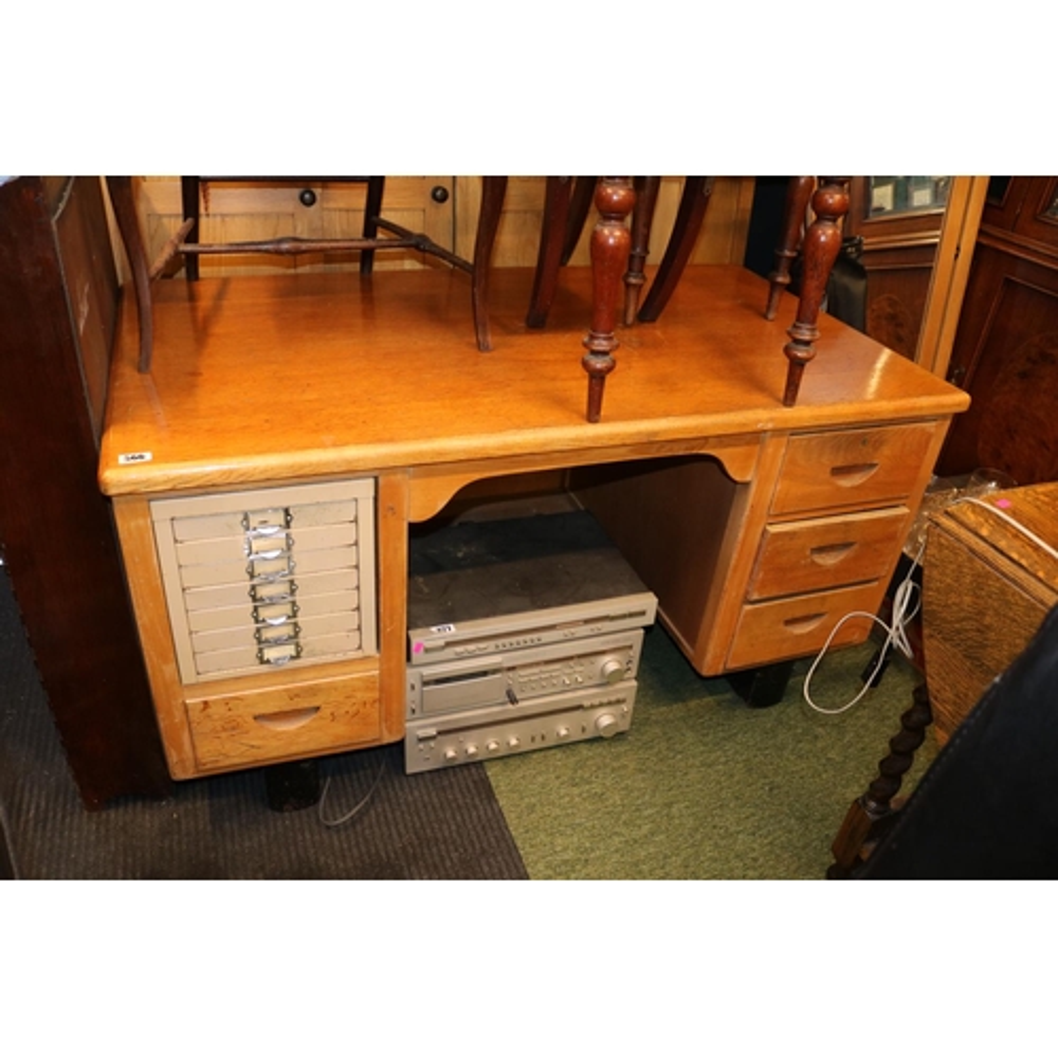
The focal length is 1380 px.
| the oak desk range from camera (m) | 2.21 |
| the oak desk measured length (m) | 1.43 |
